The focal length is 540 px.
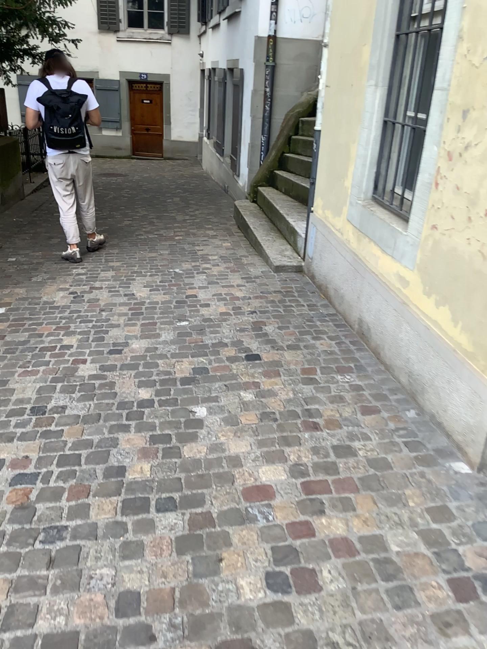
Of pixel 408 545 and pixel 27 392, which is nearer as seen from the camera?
pixel 408 545

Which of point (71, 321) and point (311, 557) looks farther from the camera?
point (71, 321)

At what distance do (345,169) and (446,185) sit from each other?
1550mm

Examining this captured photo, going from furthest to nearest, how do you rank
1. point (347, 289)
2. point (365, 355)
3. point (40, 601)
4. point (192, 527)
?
1. point (347, 289)
2. point (365, 355)
3. point (192, 527)
4. point (40, 601)

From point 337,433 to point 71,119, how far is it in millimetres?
3509

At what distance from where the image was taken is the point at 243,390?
2.71 metres

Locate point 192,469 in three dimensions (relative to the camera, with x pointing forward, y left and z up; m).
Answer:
(2.13, 0.20, -0.60)

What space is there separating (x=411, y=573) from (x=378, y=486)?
399mm

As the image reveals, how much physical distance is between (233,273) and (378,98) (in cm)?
186

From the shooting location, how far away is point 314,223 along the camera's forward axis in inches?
156

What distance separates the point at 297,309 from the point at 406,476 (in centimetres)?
182

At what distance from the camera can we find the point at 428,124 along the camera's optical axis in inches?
93.6

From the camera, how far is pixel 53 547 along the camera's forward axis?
5.75 feet

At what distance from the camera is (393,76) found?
302 cm

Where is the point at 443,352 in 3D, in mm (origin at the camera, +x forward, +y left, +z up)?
(2273, -851, -148)

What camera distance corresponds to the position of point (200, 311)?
3715 mm

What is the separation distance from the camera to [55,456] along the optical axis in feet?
7.27

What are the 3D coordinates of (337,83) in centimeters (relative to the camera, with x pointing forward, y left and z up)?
(363, -64, 158)

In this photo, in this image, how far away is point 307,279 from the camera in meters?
4.37

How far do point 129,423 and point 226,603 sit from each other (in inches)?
41.5

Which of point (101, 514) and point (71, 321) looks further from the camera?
point (71, 321)

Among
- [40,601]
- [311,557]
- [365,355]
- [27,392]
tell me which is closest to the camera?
[40,601]

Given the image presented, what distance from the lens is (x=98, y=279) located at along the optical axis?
175 inches
